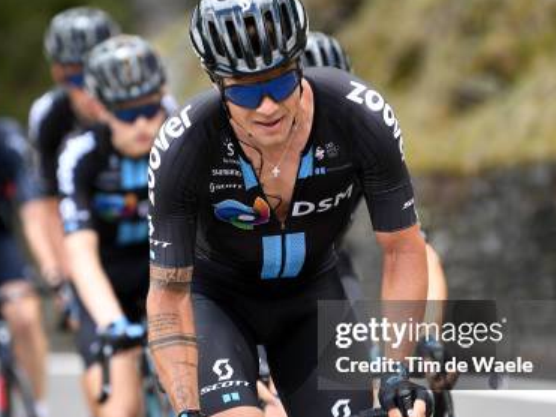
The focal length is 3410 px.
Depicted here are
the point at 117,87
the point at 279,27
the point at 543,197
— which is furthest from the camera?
the point at 543,197

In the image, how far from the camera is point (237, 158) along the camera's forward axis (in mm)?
9517

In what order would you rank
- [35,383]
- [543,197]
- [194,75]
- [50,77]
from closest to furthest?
[35,383] → [543,197] → [194,75] → [50,77]

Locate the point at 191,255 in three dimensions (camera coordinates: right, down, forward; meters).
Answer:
(-0.24, 0.13, 9.43)

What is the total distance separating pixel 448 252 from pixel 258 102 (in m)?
13.0

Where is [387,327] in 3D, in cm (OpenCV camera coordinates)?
(30, 33, 950)

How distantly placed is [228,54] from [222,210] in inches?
32.8

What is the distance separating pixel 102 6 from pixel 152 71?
29022mm

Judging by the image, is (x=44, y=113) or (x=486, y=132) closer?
(x=44, y=113)

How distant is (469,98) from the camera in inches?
961

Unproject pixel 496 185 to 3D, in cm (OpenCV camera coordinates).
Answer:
(137, -15, 2138)

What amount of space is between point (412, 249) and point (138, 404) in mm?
3608

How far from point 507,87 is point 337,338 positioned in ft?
45.4

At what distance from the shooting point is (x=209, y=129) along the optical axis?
9.40 metres

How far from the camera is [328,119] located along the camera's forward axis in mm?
9521

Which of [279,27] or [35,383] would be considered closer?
[279,27]

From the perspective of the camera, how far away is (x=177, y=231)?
9.38m

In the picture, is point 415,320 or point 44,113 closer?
point 415,320

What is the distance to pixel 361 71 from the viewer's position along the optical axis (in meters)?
26.9

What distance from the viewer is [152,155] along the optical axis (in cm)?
960

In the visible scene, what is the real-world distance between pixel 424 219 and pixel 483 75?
2.22m

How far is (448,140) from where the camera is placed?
76.5 feet

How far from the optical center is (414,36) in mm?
26202
